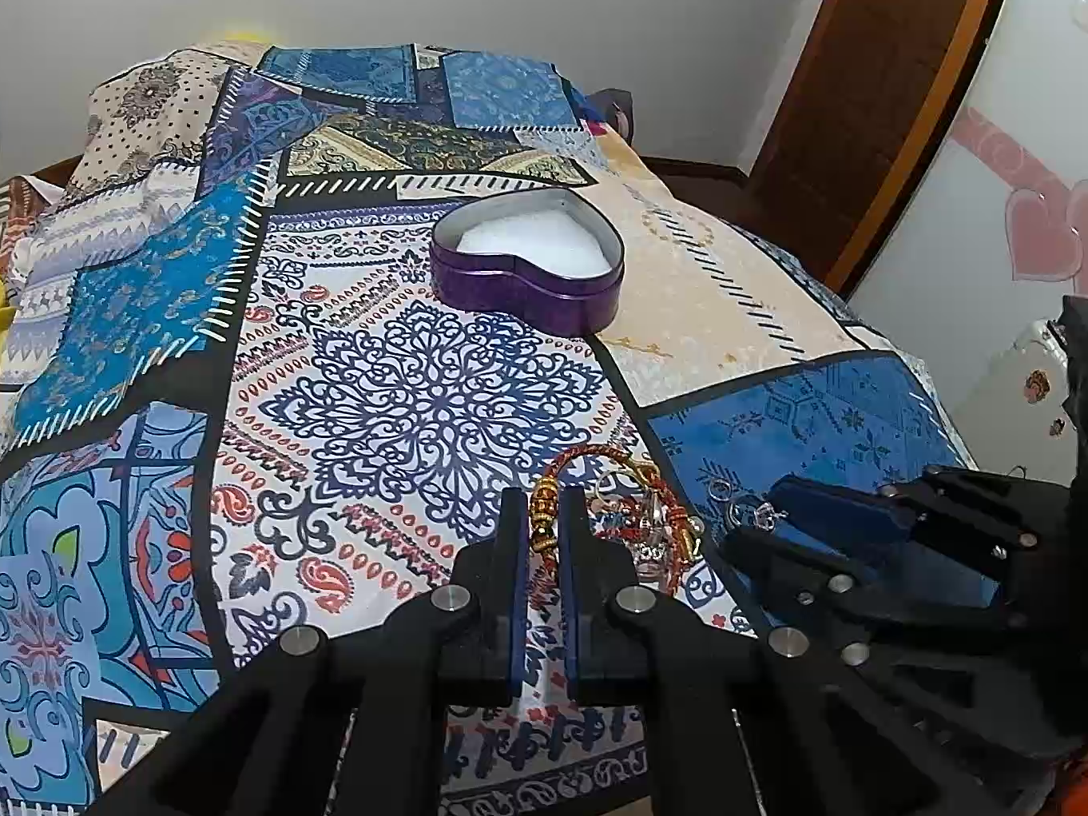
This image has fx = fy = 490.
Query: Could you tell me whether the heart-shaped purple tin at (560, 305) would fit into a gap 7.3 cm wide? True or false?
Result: False
